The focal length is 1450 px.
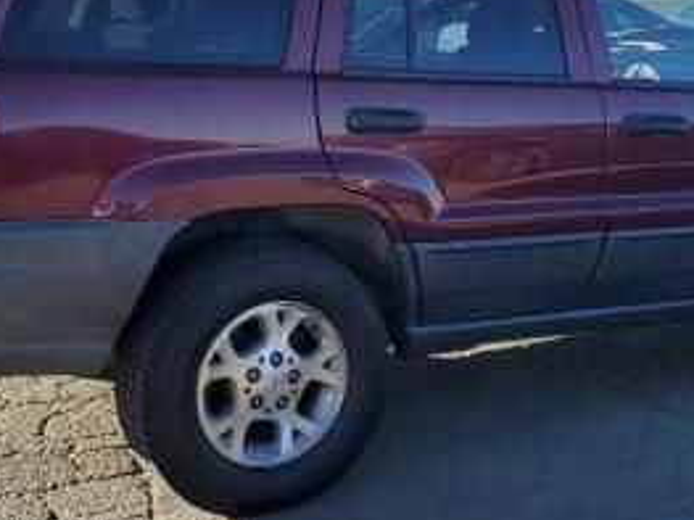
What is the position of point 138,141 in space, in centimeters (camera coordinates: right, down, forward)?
(-58, -33, 405)

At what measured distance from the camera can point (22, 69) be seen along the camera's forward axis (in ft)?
12.9

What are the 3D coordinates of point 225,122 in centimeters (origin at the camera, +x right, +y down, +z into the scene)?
(-35, -40, 417)

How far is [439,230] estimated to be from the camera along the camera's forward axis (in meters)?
4.58

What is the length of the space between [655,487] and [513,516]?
562 mm

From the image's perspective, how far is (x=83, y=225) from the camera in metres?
4.02

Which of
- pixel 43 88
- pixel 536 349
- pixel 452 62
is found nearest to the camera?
pixel 43 88

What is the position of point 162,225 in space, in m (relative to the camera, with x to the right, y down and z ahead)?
(-0.52, -0.10, 4.11)

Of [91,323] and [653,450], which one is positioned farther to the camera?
[653,450]

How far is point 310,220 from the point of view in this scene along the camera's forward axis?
4410mm

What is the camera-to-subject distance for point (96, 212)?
4.03 m

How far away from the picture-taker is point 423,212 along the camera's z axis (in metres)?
4.53

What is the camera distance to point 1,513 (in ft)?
14.3

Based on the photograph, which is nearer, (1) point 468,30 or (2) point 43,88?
(2) point 43,88

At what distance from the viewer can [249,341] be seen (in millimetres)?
4359

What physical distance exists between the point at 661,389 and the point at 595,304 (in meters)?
0.82

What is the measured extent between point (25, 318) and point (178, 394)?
49 centimetres

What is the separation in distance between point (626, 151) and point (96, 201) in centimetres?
190

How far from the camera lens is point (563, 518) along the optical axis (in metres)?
4.46

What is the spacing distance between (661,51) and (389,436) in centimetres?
167

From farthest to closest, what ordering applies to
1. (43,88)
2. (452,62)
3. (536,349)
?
1. (536,349)
2. (452,62)
3. (43,88)

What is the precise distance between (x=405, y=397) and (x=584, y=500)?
1104mm

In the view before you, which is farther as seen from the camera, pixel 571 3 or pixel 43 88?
pixel 571 3
